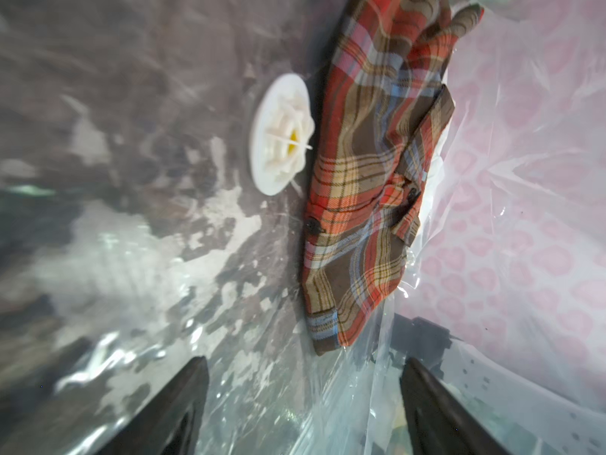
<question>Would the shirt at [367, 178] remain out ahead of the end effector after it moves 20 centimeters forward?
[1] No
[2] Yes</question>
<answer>[1] No</answer>
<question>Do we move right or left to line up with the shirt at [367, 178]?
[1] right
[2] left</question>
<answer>[1] right</answer>
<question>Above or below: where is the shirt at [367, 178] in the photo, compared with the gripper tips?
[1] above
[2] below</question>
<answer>[1] above</answer>
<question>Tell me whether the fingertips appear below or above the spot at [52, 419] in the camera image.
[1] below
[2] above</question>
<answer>[2] above</answer>
